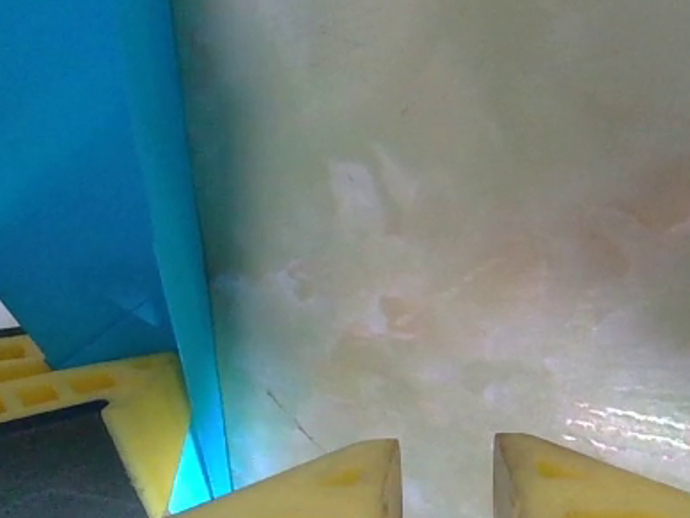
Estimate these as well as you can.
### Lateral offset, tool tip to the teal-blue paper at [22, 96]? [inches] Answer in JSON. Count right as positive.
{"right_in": -3.9}

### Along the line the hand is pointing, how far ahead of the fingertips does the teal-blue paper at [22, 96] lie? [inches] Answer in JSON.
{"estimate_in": 3.5}

